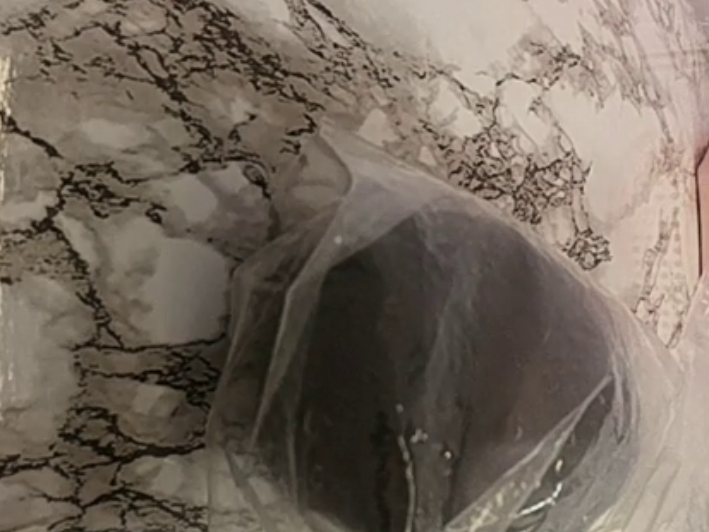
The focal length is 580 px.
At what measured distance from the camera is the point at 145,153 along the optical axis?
10.2 centimetres

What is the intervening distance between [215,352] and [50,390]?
1.41 inches

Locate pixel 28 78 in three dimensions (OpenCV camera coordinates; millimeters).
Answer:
(-55, -33, 84)

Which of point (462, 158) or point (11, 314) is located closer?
point (11, 314)

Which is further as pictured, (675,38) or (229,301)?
(675,38)

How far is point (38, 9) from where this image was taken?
8.4 centimetres

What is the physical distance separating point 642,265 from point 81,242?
0.353m

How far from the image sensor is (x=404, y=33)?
0.519 ft

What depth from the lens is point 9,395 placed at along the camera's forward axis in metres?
0.084

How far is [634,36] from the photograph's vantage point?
347 millimetres

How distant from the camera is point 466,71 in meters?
0.183

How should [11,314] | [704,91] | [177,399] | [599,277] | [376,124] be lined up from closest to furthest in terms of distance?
[11,314]
[177,399]
[376,124]
[599,277]
[704,91]

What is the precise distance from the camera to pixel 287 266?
0.124 meters

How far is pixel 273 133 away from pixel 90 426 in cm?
7.2

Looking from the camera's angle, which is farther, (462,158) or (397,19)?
(462,158)

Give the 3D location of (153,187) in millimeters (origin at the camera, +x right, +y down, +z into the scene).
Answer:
(-37, -15, 104)

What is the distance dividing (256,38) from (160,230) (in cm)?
4.9

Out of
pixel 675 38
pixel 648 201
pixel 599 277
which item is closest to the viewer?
pixel 599 277

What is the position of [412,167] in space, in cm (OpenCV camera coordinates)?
(1.6, -2.8, 16.1)

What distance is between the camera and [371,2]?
0.148 meters

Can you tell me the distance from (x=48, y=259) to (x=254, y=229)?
0.149ft

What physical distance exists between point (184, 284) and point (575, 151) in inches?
8.17

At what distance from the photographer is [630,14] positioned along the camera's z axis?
343 mm
